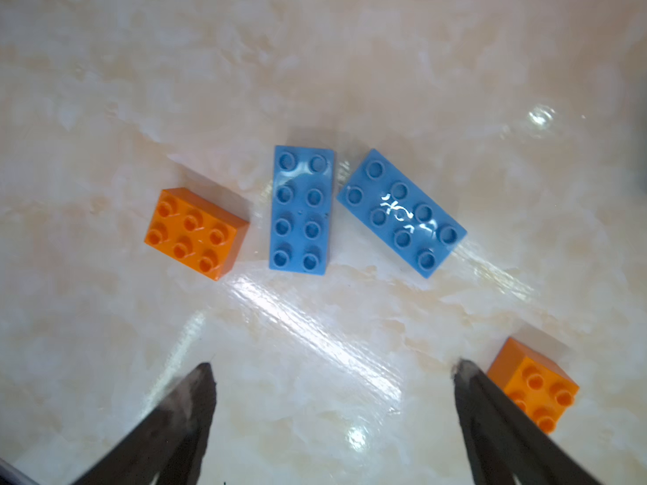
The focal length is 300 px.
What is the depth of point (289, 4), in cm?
16.8
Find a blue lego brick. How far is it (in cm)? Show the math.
Location: (380, 195)
Edge pixels: (354, 172), (447, 255)
Apparent size = sqrt((447 - 354)^2 + (255 - 172)^2) = 125 px
Physical size: about 6.3 cm
Distance from the camera = focal length * physical size / apparent size = 300 * 6.3 / 125 = 15.1 cm
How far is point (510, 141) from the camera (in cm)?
16.4
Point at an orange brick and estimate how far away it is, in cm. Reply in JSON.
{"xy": [527, 375], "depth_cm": 15.8}
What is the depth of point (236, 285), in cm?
18.8
